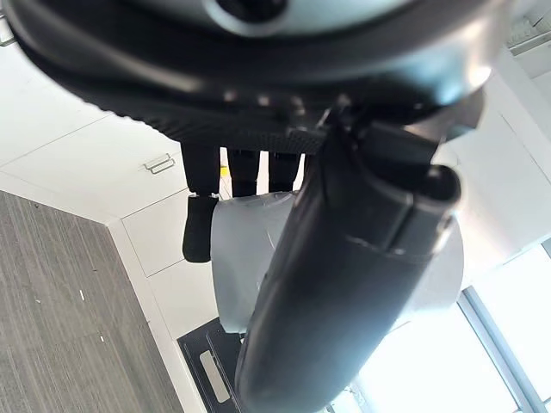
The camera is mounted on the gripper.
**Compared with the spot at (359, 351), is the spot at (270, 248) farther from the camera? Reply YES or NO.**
YES

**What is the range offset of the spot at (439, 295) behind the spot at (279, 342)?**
approximately 5.4 cm

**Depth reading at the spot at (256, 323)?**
approximately 6.9 cm

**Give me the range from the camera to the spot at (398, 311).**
approximately 6.1 cm

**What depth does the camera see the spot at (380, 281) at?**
approximately 5.6 cm

